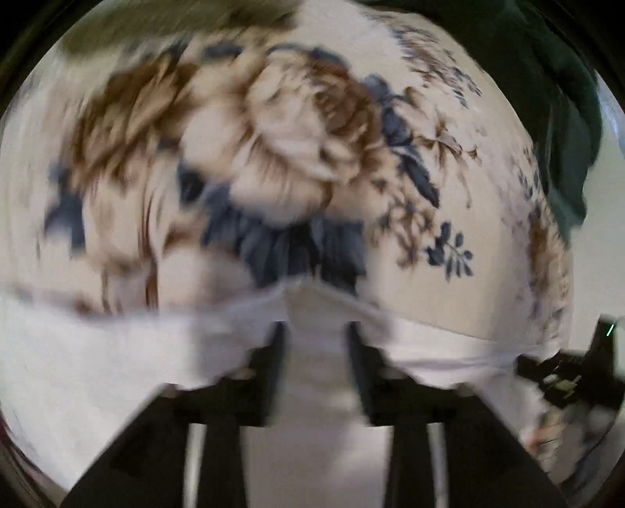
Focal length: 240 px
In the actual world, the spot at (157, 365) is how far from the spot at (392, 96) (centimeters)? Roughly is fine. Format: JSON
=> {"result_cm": 33}
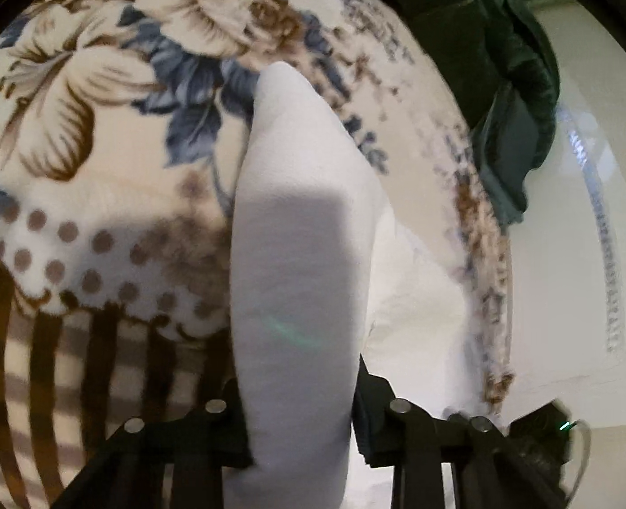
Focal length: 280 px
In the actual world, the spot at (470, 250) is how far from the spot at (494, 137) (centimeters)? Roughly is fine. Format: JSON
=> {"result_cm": 28}
